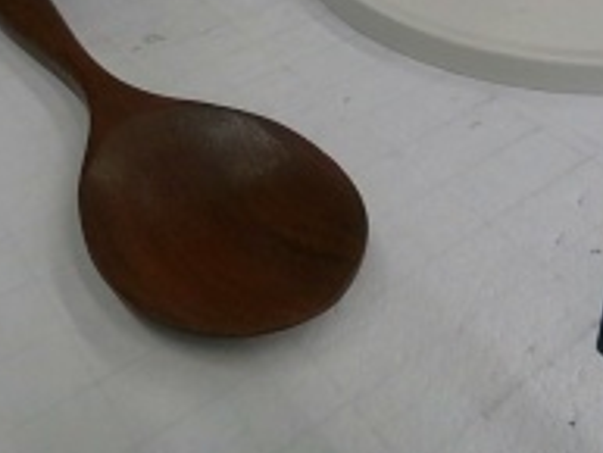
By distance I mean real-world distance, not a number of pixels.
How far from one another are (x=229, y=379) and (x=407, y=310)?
0.167 ft

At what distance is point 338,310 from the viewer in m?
0.184

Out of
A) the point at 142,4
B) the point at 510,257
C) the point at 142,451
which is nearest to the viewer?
the point at 142,451

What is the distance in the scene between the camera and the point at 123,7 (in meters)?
0.282

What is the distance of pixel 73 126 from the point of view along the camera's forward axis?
0.228m

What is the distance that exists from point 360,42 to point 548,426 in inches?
6.36

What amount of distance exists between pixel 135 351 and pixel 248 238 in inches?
1.64

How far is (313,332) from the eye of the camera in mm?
179

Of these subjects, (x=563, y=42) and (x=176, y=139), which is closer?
(x=176, y=139)

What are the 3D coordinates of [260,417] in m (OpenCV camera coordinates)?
(-0.010, 0.045, 0.162)

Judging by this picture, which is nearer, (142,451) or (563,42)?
(142,451)

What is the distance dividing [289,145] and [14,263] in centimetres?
8.8

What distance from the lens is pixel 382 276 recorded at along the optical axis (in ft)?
0.632

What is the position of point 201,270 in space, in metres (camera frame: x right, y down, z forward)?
(-0.027, 0.011, 0.177)

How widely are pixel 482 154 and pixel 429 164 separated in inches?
0.72

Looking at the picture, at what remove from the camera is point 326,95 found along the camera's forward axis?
0.246 metres

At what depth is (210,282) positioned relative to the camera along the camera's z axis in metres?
0.175

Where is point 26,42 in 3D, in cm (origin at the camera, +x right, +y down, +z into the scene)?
(-10.7, -7.2, 25.0)

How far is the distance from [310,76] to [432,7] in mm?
58

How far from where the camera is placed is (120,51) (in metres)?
0.259

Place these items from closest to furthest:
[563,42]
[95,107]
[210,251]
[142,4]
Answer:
[210,251], [95,107], [563,42], [142,4]

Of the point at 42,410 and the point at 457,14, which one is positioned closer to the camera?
the point at 42,410

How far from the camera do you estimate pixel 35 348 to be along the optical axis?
0.169 meters
